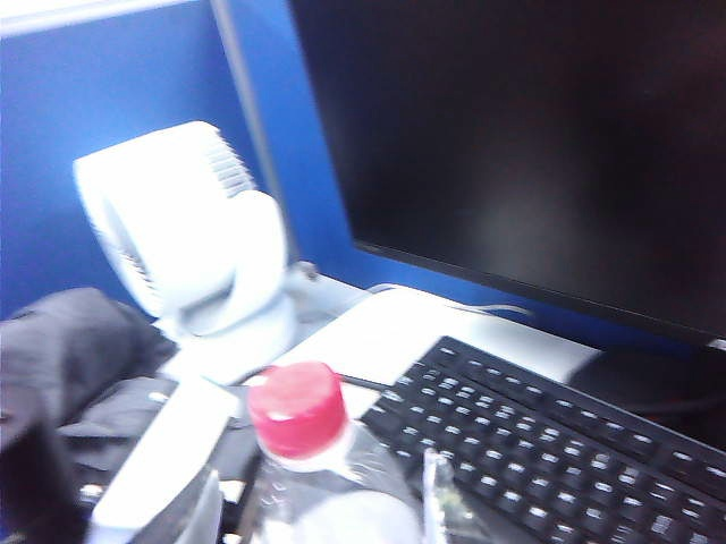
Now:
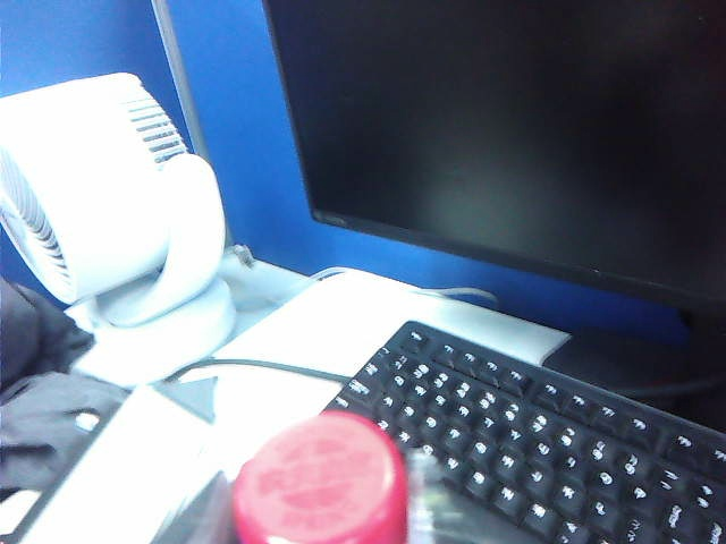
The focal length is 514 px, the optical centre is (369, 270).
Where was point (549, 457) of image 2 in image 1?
[553, 465]
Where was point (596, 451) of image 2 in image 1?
[595, 462]
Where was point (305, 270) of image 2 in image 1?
[361, 284]
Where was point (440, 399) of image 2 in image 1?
[463, 410]
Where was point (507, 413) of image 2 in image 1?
[520, 424]
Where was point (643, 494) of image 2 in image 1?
[634, 503]
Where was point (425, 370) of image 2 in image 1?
[453, 382]
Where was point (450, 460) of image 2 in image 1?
[465, 464]
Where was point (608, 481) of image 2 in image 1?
[605, 489]
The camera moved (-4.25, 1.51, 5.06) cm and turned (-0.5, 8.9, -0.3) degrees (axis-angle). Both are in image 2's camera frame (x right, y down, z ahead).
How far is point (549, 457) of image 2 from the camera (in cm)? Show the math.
In image 1: (553, 465)
Lens distortion: small
Without the rotation = (553, 465) rotated by (0.5, -8.9, 0.3) degrees = (466, 453)
Shift in x = 466 - 549 = -83 px
Pixels from centre = 466 - 369 = 97 px
Depth = (focal length * move right - pixels from centre * move ahead) / shift = (514 * (-4.25) - 97 * 5.06) / (-83) = (-2184.5 - 490.82) / (-83) = -2675.32 / (-83) = 32.2 cm
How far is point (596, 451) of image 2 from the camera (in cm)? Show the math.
In image 1: (595, 462)
Lens distortion: small
Without the rotation = (595, 462) rotated by (0.5, -8.9, 0.3) degrees = (504, 448)
Shift in x = 504 - 596 = -92 px
Pixels from centre = 504 - 369 = 135 px
Depth = (focal length * move right - pixels from centre * move ahead) / shift = (514 * (-4.25) - 135 * 5.06) / (-92) = (-2184.5 - 683.1) / (-92) = -2867.6 / (-92) = 31.2 cm
